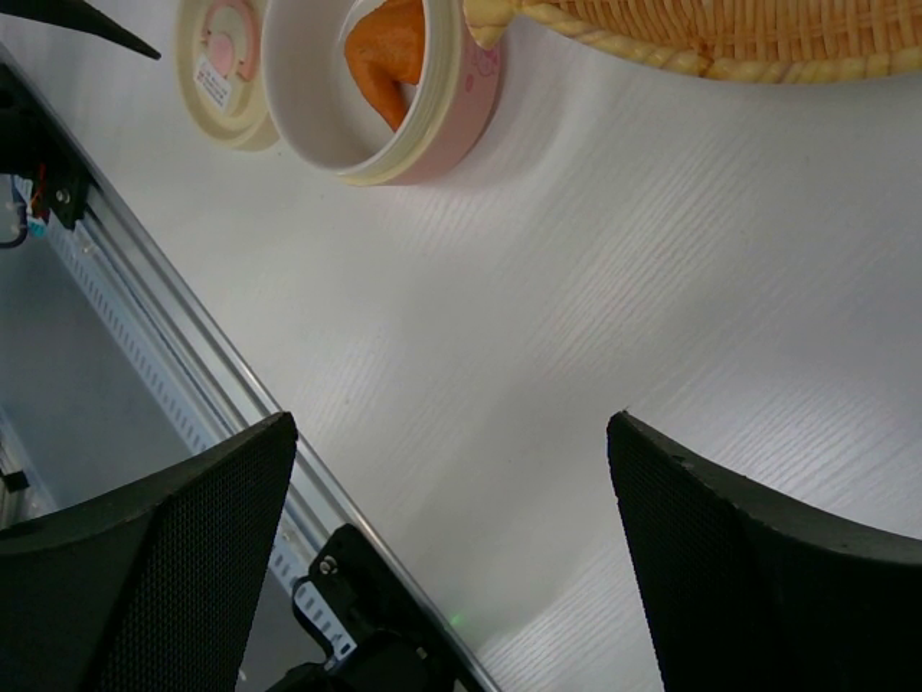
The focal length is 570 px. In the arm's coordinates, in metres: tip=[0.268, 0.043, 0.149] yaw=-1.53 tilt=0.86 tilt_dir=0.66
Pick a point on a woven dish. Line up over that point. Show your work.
Woven dish: at (775, 42)
Spot straight below the gripper: (617, 343)
Error right in the picture ≈ 0.056 m
Error up in the picture ≈ 0.115 m
Picture right, in the arm's axes = (cos(yaw), sin(yaw)) = (cos(-1.53), sin(-1.53)) = (0.041, -0.999)
Picture up, in the arm's axes = (-sin(yaw), cos(yaw)) = (0.999, 0.041)
Move = error right · picture right + error up · picture up = 0.056 · (0.041, -0.999) + 0.115 · (0.999, 0.041) = (0.117, -0.051) m
Goal = tip + move = (0.268, 0.043) + (0.117, -0.051) = (0.385, -0.008) m
Length of the move = √(0.117² + (-0.051)²) = 0.128 m
Lined up already (within 0.02 m)? 0.128 ≥ 0.02, so no
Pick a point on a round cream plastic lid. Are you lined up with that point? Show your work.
Round cream plastic lid: at (219, 72)
Spot straight below the gripper: (617, 343)
Error right in the picture ≈ -0.269 m
Error up in the picture ≈ 0.151 m
Picture right, in the arm's axes = (cos(yaw), sin(yaw)) = (cos(-1.53), sin(-1.53)) = (0.041, -0.999)
Picture up, in the arm's axes = (-sin(yaw), cos(yaw)) = (0.999, 0.041)
Move = error right · picture right + error up · picture up = -0.269 · (0.041, -0.999) + 0.151 · (0.999, 0.041) = (0.140, 0.275) m
Goal = tip + move = (0.268, 0.043) + (0.140, 0.275) = (0.408, 0.318) m
Length of the move = √(0.140² + 0.275²) = 0.309 m
Lined up (within 0.02 m)? 0.309 ≥ 0.02, so no
